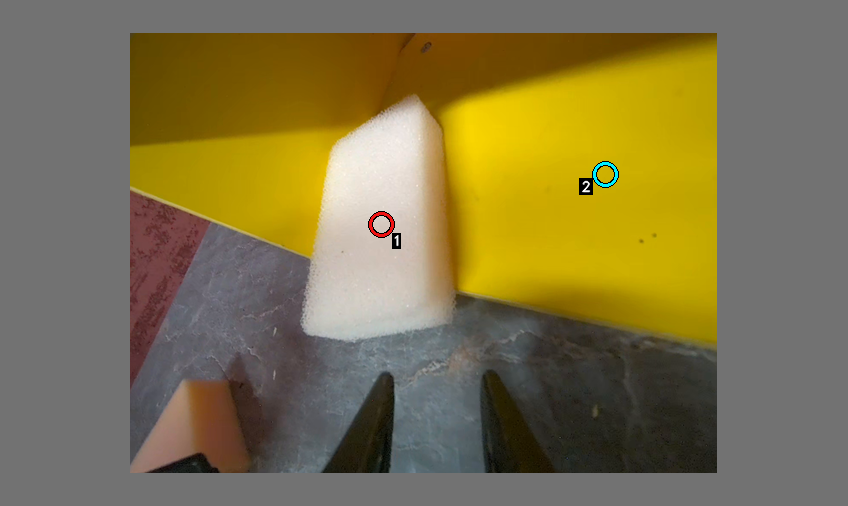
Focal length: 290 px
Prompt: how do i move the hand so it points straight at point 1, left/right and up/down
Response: left 0.8 inches / up 1.1 inches

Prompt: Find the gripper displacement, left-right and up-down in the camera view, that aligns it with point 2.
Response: right 2.8 inches / up 2.1 inches

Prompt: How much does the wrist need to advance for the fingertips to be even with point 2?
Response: approximately 1.9 inches

